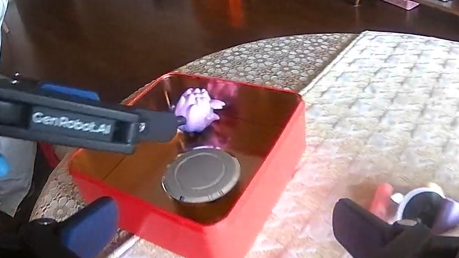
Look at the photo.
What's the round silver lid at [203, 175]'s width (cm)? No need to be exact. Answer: 7
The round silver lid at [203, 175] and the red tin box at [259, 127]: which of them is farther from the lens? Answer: red tin box
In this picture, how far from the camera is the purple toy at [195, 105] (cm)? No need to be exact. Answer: 39
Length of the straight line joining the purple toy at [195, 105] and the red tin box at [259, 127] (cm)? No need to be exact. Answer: 8
